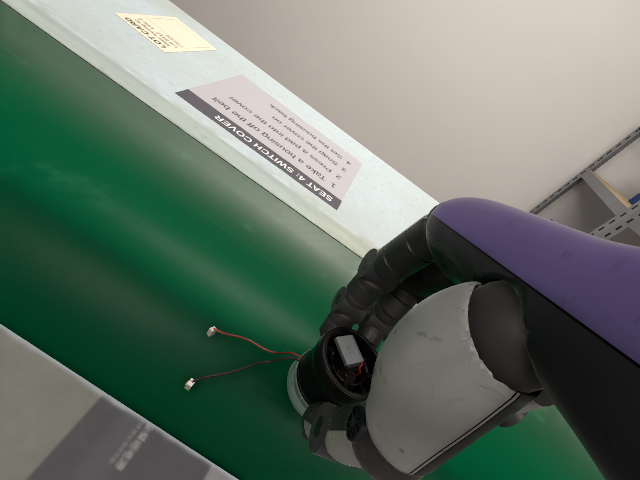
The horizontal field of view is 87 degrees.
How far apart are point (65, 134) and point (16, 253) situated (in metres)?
0.15

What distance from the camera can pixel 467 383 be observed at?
11.5 cm

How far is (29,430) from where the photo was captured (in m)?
0.19

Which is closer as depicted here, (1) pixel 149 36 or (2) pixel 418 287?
(2) pixel 418 287

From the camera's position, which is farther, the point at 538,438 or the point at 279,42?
the point at 279,42

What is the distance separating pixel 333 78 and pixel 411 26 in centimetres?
40.0

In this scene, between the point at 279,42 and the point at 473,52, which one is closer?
the point at 473,52

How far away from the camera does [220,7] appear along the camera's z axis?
5.272 ft

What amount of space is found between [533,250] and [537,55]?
166.0cm

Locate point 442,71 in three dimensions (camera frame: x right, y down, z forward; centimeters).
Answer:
(54.1, -74.4, 148.2)

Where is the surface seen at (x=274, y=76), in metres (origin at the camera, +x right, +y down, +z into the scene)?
(-0.231, -0.830, 1.704)

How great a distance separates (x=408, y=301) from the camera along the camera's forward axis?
0.29 meters

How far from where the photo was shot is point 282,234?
0.42m

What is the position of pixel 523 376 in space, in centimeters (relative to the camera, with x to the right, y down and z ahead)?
(6.5, 4.4, 10.8)

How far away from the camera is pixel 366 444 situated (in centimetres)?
15.0

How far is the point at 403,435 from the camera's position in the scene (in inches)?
5.31

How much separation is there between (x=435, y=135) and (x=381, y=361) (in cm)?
167.5

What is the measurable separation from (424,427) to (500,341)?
0.05 m

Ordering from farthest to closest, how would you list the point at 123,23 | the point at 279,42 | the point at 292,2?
1. the point at 279,42
2. the point at 292,2
3. the point at 123,23

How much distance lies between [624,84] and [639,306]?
1798 millimetres

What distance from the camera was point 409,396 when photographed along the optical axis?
12.9 cm

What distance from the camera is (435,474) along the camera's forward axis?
0.31 metres

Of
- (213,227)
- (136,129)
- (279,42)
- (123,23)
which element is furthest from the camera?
(279,42)
